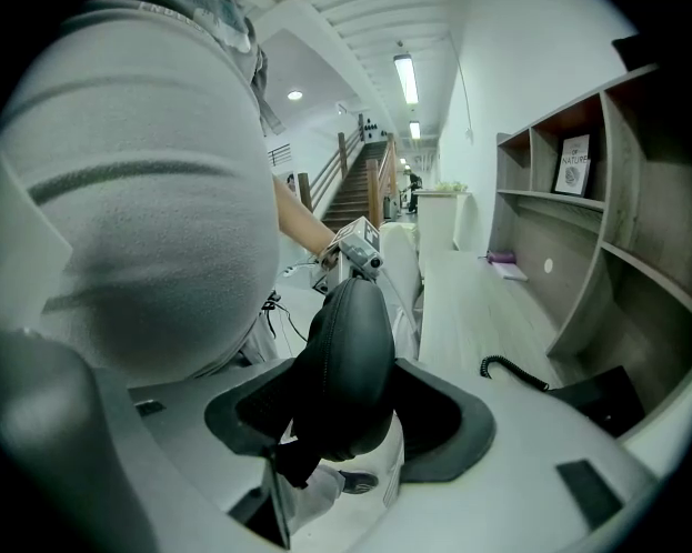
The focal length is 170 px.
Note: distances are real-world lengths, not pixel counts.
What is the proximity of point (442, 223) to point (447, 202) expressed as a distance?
17.9cm

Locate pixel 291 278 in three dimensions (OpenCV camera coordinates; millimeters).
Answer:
(-631, 19, 1897)

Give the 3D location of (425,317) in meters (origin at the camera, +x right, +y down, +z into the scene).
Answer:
(0.219, 0.110, 0.428)

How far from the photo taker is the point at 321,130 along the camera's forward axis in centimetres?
344.0

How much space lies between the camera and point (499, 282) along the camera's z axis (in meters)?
0.515

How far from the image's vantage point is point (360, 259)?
295mm

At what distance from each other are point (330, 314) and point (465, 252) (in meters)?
0.987

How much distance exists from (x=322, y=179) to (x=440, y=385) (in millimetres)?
4304

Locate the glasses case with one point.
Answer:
(348,360)

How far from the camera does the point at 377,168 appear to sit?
93.66 inches

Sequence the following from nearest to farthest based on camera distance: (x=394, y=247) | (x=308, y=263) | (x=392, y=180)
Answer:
1. (x=394, y=247)
2. (x=308, y=263)
3. (x=392, y=180)

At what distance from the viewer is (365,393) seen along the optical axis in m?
0.079

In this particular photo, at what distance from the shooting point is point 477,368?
0.860 feet

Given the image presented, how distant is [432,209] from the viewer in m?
1.206

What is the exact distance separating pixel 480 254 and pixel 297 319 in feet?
4.334

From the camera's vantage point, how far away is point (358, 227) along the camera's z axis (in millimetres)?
289

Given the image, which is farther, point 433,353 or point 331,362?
point 433,353

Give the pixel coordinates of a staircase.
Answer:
(361, 178)

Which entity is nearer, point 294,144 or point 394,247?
point 394,247
